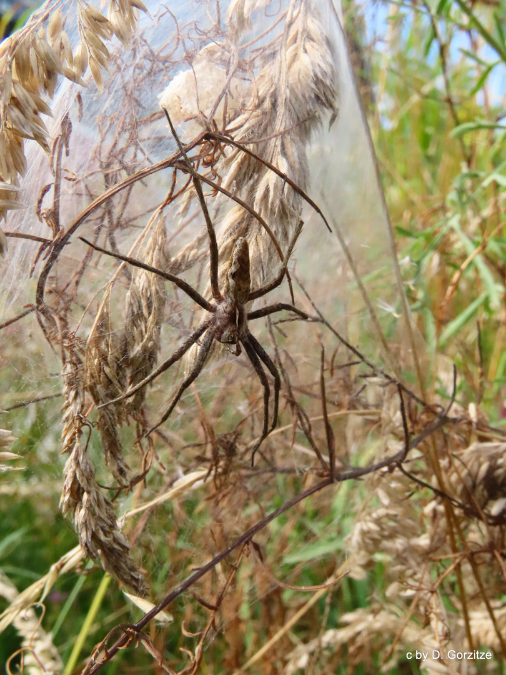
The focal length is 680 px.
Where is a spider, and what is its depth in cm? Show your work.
Pixel: (220, 314)
Edge pixels: (168, 117), (252, 463)
Size in pixels = sqrt((252 - 168)**2 + (463 - 117)**2) = 356 px
Real size ~ 4.3 cm
Distance = focal length * real size / size in pixels = 680 * 4.3 / 356 = 8.2 cm
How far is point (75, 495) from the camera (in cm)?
8.5
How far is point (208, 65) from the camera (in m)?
0.091
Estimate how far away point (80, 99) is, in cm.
9.2
